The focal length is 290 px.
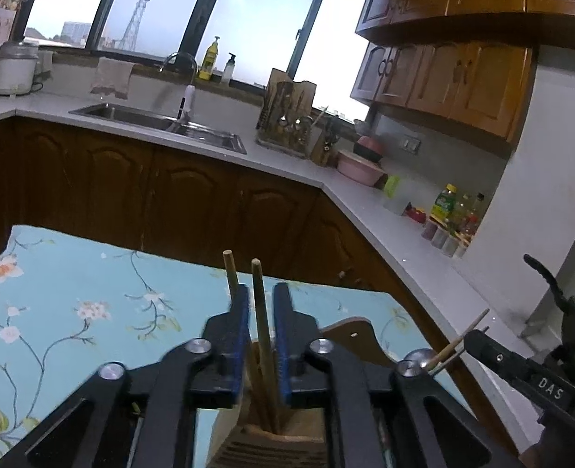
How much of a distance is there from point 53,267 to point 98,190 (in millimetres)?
840

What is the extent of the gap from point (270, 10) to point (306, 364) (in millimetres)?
1968

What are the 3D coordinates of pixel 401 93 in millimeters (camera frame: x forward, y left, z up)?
(1208, -581, 672)

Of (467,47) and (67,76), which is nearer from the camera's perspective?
(467,47)

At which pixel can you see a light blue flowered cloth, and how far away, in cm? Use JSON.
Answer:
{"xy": [53, 314], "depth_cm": 26.0}

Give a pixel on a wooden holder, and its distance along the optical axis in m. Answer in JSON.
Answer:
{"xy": [267, 444], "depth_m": 0.164}

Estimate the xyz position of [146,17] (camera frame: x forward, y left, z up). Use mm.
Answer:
(1220, 832, 1331)

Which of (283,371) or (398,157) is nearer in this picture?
(283,371)

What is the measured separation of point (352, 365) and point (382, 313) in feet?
1.78

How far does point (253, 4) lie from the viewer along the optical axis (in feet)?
4.48

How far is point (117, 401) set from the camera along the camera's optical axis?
0.173 ft

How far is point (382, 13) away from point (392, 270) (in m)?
1.42

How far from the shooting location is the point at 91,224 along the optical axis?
1.05 metres

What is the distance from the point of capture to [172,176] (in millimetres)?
1060

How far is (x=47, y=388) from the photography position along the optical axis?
0.18m

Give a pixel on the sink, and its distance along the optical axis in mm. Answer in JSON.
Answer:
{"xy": [160, 119], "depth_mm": 1281}

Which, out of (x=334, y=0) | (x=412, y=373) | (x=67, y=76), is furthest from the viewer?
(x=334, y=0)

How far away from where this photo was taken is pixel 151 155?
99.7 cm

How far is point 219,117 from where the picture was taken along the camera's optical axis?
1486 mm

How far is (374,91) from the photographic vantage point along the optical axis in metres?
1.42
